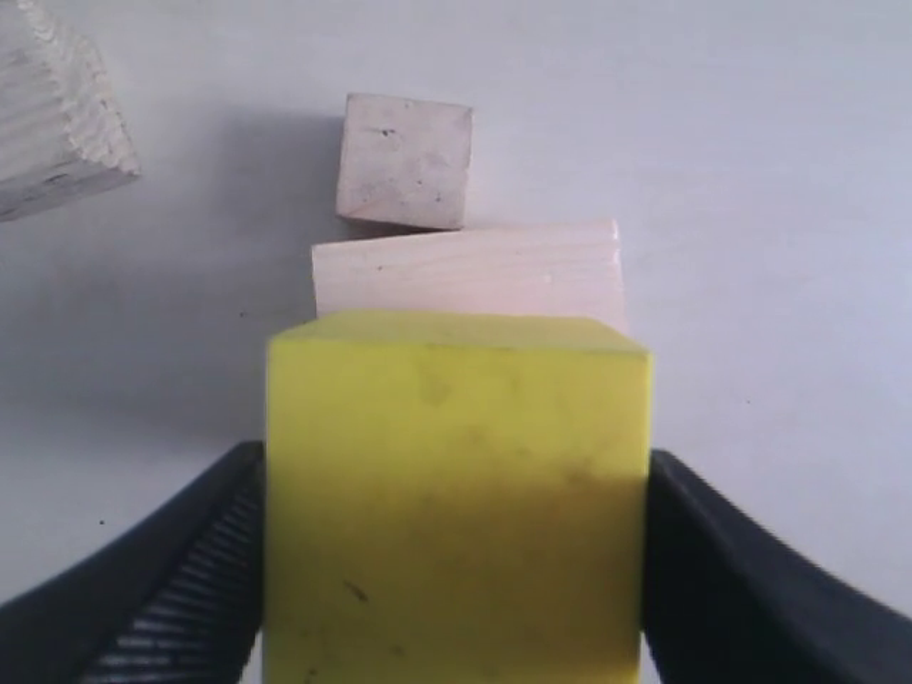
Input: At a constant speed, which of the layered plywood cube at (406, 148) or the yellow cube at (458, 456) would the camera reach later if heading straight for it?
Output: The layered plywood cube.
Input: Viewed upside down, would the layered plywood cube at (406, 148) look lower in the photo than the yellow cube at (458, 456)?
Output: Yes.
Input: If a depth map placed the layered plywood cube at (406, 148) at the distance where the yellow cube at (458, 456) really is, would the mapped distance for the layered plywood cube at (406, 148) be too high or too low?
Output: Too low.
